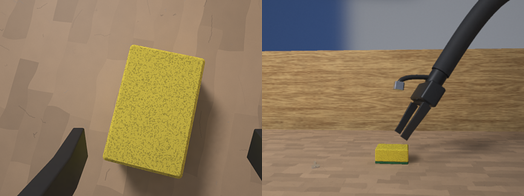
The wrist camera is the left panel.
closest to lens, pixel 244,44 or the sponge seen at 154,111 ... The sponge seen at 154,111.
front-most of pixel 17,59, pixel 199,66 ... Pixel 199,66.
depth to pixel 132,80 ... 159 mm.
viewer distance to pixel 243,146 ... 179 mm.
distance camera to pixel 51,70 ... 209 mm.
